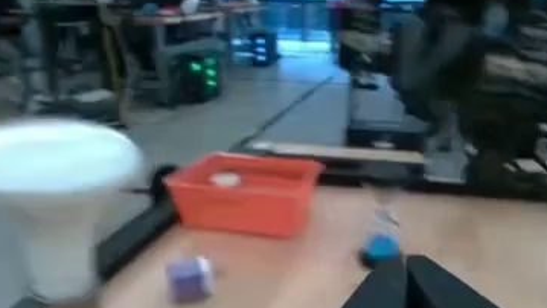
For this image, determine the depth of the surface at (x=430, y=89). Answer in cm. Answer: 34.0
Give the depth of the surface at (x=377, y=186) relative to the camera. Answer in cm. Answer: 45.5
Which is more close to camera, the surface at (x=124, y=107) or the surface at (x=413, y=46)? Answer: surface at (x=413, y=46)
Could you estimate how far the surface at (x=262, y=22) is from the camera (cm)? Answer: 487.8
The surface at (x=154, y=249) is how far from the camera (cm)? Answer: 53.8
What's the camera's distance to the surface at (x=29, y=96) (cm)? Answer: 436.7
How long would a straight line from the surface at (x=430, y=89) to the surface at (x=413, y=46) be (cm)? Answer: 4.0
